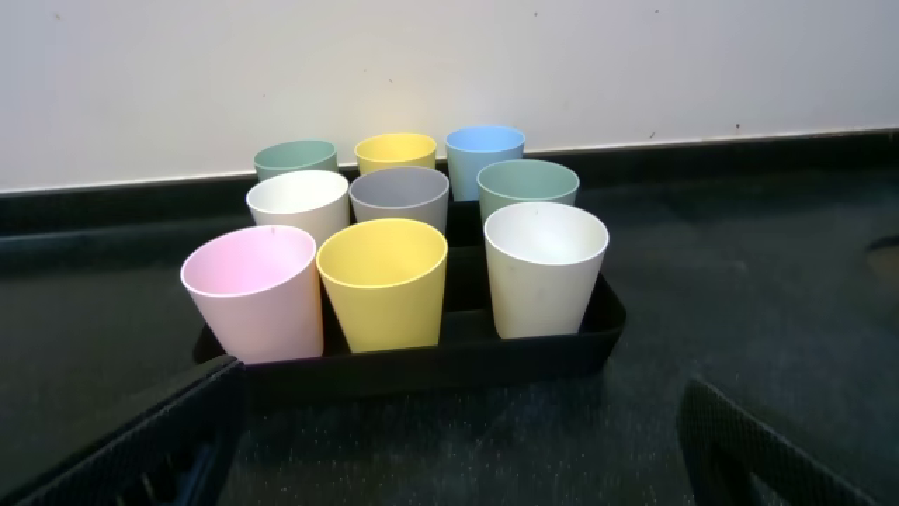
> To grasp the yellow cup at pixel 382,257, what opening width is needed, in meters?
About 0.065m
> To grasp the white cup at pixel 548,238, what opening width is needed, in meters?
About 0.062m
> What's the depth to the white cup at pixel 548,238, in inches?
About 11.5in
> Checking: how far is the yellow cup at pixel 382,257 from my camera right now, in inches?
About 11.8in
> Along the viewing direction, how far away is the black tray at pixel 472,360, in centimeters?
About 26.9cm
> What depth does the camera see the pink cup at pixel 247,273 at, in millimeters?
About 284mm
